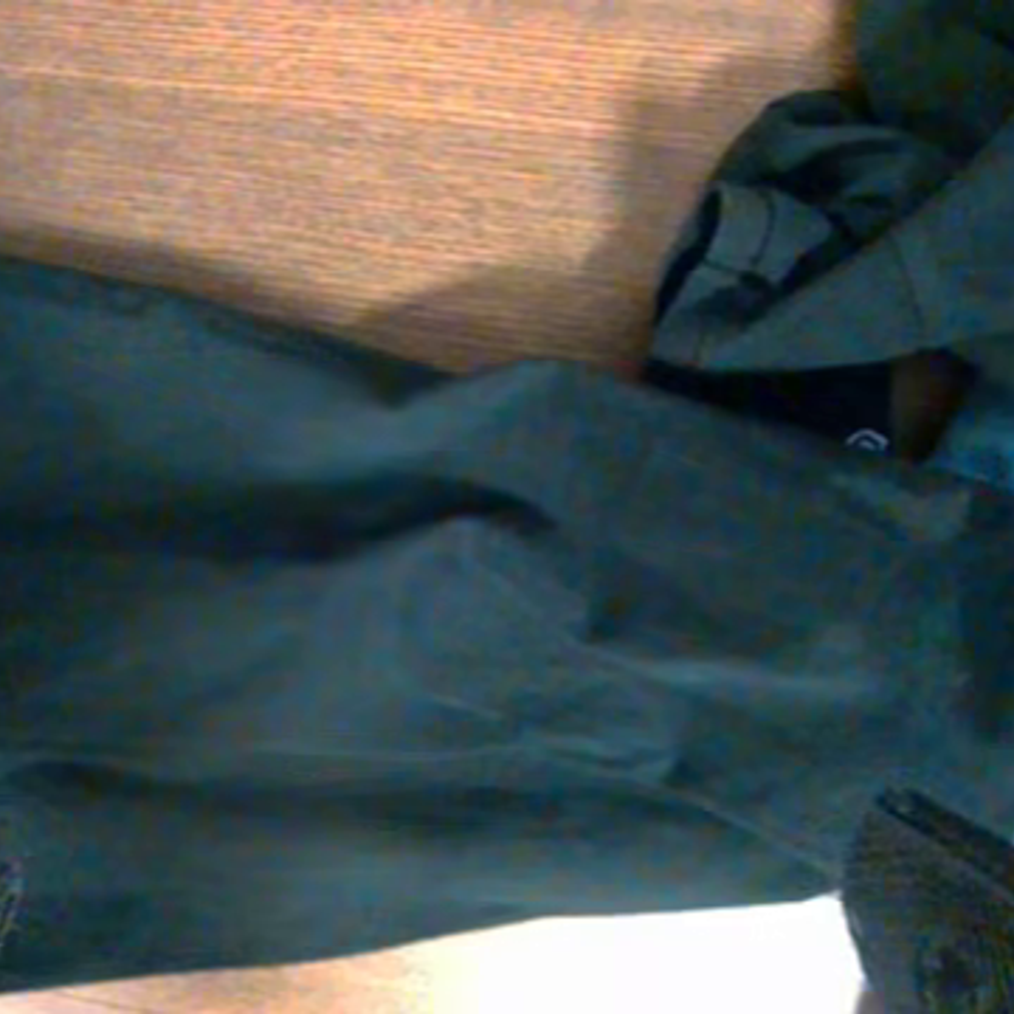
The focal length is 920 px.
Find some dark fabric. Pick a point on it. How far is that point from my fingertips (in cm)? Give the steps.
Where the fingertips would meet: at (423, 840), depth ≈ 9.5 cm
Dark fabric: at (392, 652), depth ≈ 31.8 cm
Ahead = object depth - fingertip depth = 31.8 - 9.5 = 22.3 cm
Right of the fingertips ≈ -1.1 cm
Down from the fingertips ≈ 1.6 cm
Total distance = sqrt(ahead^2 + right^2 + down^2) = sqrt(22.3^2 + (-1.1)^2 + 1.6^2) = 22.4 cm
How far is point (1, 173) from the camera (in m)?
0.317
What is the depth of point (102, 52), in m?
0.309
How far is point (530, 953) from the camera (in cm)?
33.7
